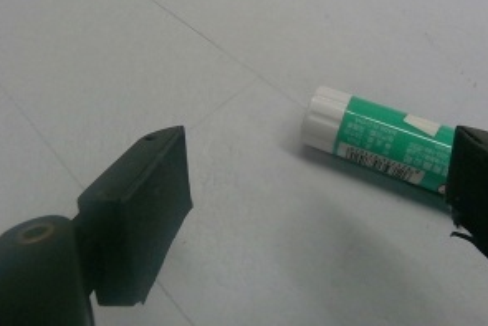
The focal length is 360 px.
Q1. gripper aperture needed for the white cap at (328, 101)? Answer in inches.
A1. It measures about 0.5 inches.

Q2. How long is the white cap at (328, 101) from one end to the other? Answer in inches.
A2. close to 1.0 inches

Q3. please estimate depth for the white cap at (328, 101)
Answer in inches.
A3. The white cap at (328, 101) sits about 5.6 inches away.

